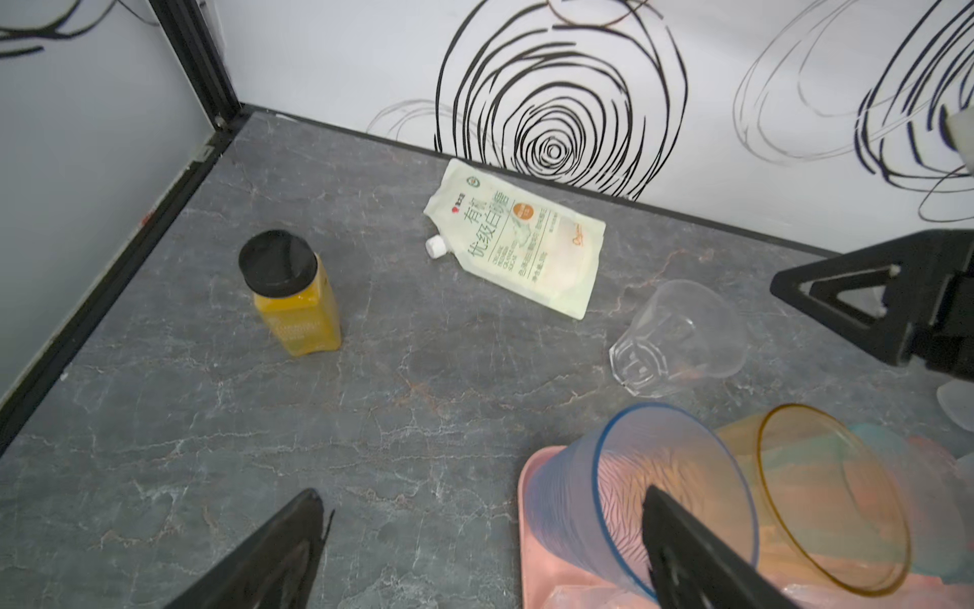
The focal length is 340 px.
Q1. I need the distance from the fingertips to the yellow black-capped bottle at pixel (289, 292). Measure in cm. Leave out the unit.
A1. 18.8

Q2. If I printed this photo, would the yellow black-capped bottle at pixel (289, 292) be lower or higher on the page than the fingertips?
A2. higher

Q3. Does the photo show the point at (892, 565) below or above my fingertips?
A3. below

